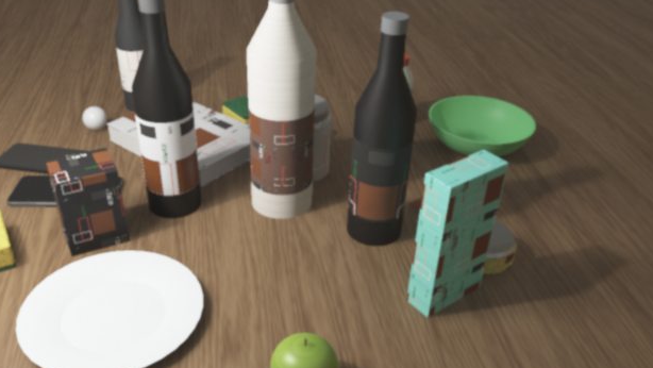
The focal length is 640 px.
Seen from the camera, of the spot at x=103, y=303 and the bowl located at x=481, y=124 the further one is the bowl located at x=481, y=124.
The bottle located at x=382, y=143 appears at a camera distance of 780 mm.
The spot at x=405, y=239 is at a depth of 881 mm.
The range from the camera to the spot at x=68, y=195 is 776 mm.
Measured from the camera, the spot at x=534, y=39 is 1560 mm away.
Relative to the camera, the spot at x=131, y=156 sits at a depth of 1038 mm.
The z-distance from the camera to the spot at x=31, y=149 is 1029 mm.
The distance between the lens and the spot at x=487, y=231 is 747 mm.
